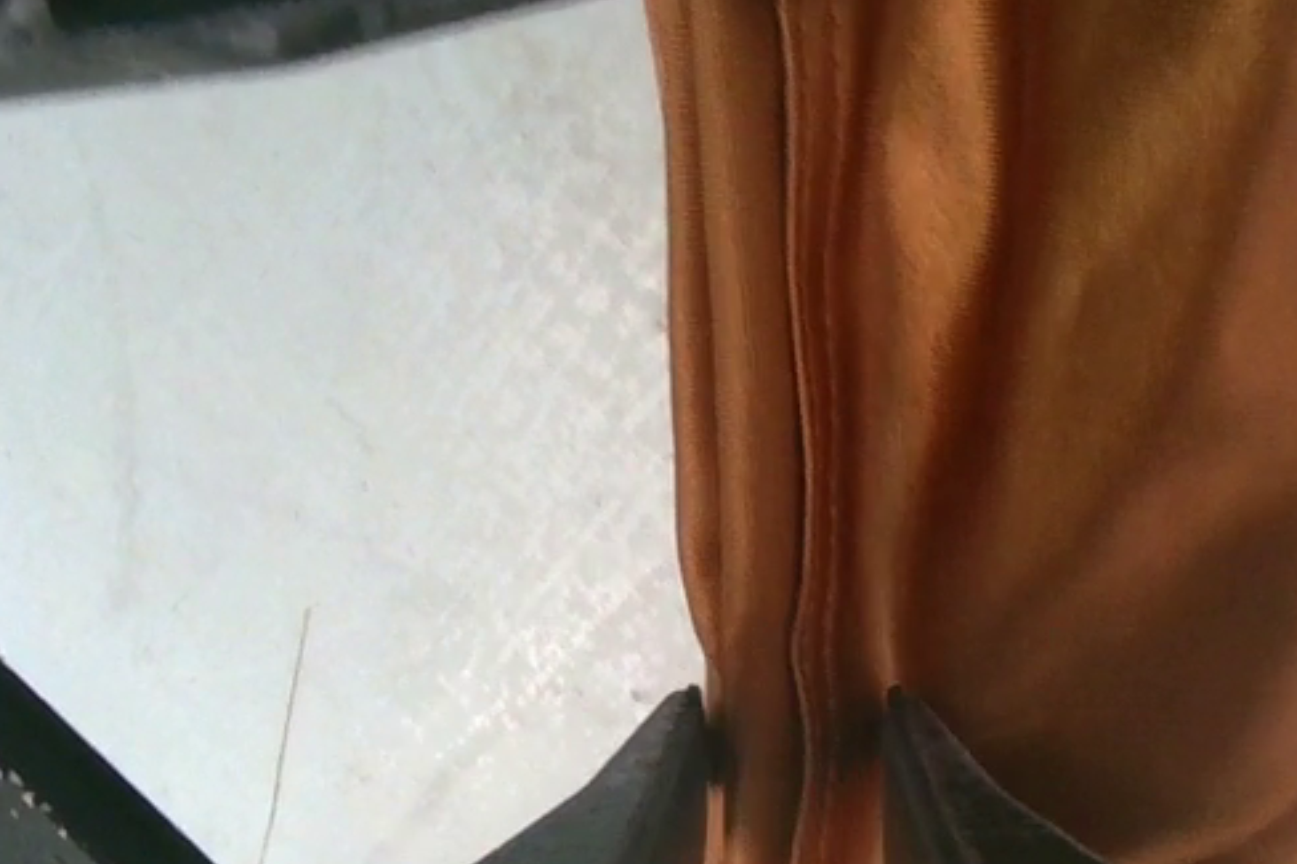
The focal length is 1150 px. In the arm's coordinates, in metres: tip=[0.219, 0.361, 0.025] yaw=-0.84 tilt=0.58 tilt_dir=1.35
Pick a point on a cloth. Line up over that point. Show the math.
Cloth: pixel (1056, 160)
Spot straight below the gripper: (792, 715)
Offset right in the image ≈ 0.027 m
Offset up in the image ≈ 0.069 m
Image right, in the arm's axes = (cos(yaw), sin(yaw)) = (cos(-0.84), sin(-0.84)) = (0.667, -0.745)
Image up, in the arm's axes = (-sin(yaw), cos(yaw)) = (0.745, 0.667)
Move = offset right × image right + offset up × image up = 0.027 × (0.667, -0.745) + 0.069 × (0.745, 0.667) = (0.069, 0.026) m
New position = tip + move = (0.219, 0.361) + (0.069, 0.026) = (0.288, 0.387) m
Length of the move = √(0.069² + 0.026²) = 0.074 m
Lined up before the move (within 0.02 m)? 0.074 ≥ 0.02, so no
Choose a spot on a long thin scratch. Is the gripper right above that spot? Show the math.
Long thin scratch: pixel (312, 604)
Spot straight below the gripper: (792, 715)
Offset right in the image ≈ -0.088 m
Offset up in the image ≈ -0.004 m
Image right, in the arm's axes = (cos(yaw), sin(yaw)) = (cos(-0.84), sin(-0.84)) = (0.667, -0.745)
Image up, in the arm's axes = (-sin(yaw), cos(yaw)) = (0.745, 0.667)
Move = offset right × image right + offset up × image up = -0.088 × (0.667, -0.745) + (-0.004) × (0.745, 0.667) = (-0.062, 0.063) m
New position = tip + move = (0.219, 0.361) + (-0.062, 0.063) = (0.157, 0.424) m
Length of the move = √((-0.062)² + 0.063²) = 0.088 m
Lined up (within 0.02 m)? 0.088 ≥ 0.02, so no
